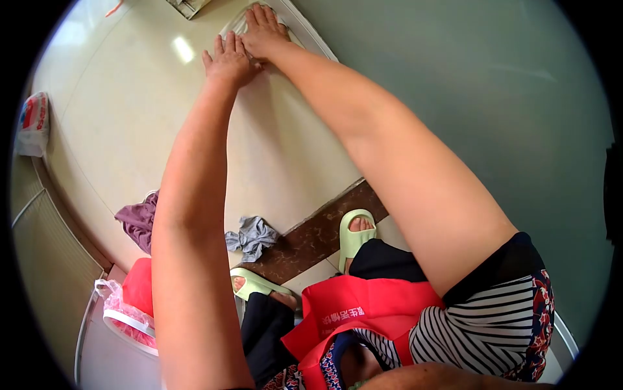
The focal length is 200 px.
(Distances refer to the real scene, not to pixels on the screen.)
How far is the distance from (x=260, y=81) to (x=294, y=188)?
266mm

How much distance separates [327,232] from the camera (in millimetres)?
570

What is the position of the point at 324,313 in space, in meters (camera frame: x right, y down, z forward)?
(0.021, 0.311, 0.454)

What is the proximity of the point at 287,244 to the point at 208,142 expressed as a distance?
16.74 inches

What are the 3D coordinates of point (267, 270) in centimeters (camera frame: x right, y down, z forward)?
(-15.4, 24.0, 58.8)

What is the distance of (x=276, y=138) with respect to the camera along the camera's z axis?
16.76 inches

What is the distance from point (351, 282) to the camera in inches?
16.48

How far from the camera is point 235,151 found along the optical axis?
42.3 centimetres

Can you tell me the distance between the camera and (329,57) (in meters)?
0.292

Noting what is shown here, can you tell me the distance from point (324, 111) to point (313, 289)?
16.63 inches

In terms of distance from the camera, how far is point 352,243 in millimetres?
538

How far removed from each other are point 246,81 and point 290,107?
13.3 cm

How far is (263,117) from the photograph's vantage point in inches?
15.63

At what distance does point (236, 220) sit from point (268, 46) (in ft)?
1.366

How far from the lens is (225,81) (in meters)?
0.227

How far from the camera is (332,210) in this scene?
54.3cm

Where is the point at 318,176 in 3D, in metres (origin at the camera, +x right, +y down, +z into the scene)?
(0.005, -0.045, 0.487)
